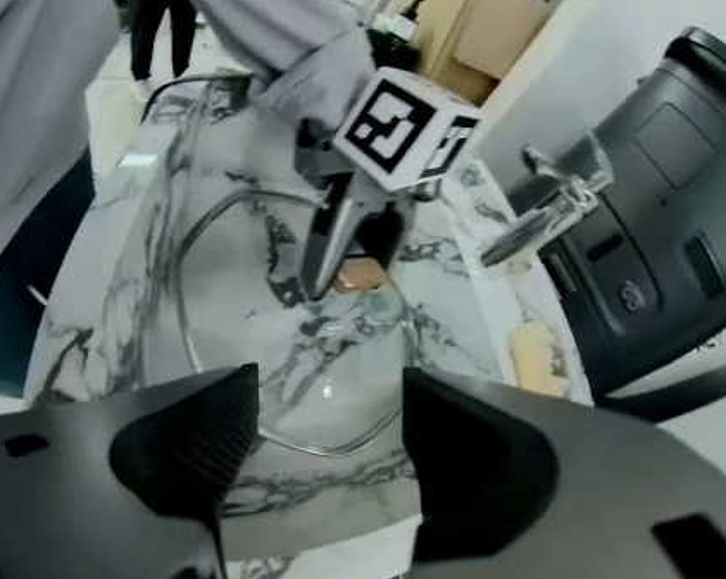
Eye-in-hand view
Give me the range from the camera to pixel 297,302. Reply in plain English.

The depth at pixel 297,302 is 12.7 inches.

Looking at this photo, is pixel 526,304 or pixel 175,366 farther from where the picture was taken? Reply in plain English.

As for pixel 526,304 and pixel 175,366, the farther away is pixel 526,304.

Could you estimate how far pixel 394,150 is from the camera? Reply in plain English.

In this image, the depth of pixel 394,150 is roughly 5.8 inches.

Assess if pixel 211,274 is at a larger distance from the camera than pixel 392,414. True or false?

false

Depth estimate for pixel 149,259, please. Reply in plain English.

From the viewpoint of this photo, pixel 149,259 is 5.8 inches away.

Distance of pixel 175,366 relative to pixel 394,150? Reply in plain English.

The distance of pixel 394,150 from pixel 175,366 is about 10.7 inches.

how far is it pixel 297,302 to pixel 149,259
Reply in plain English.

Going straight from pixel 297,302 to pixel 149,259 covers 7.5 inches.

